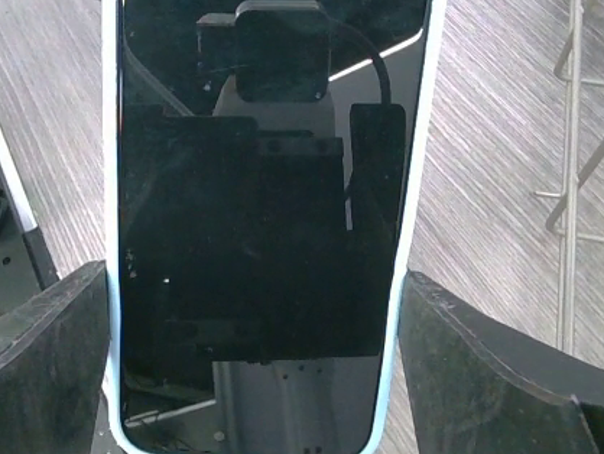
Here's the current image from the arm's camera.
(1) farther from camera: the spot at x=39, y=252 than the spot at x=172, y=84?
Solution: yes
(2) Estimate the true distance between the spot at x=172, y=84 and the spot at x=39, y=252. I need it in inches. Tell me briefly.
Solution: Somewhere around 11.9 inches.
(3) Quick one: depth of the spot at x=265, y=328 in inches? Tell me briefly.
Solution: Depth: 5.7 inches.
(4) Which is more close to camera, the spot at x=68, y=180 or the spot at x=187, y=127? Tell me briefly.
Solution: The nearer one is the spot at x=187, y=127.
